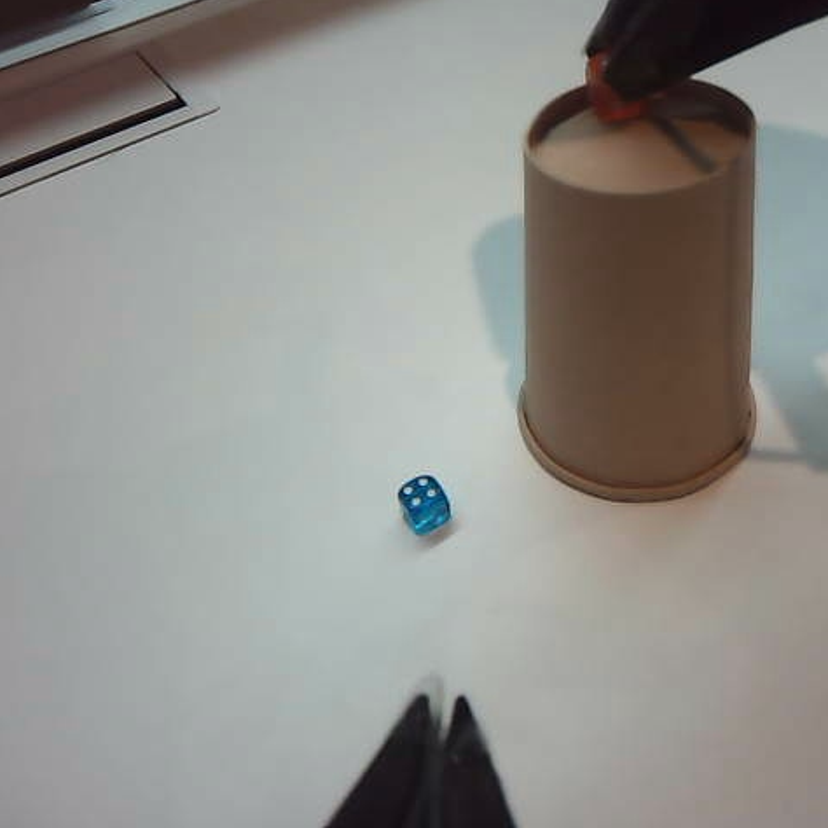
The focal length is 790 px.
For the tan paper cup to stay on its side of the gripper but get farther away, must it move left or right in the camera's view?
right
Would a hand coming straight in from the left edge of the frame pass the tan paper cup's horizontal position before reaching the blue die at <423, 500>'s?
no
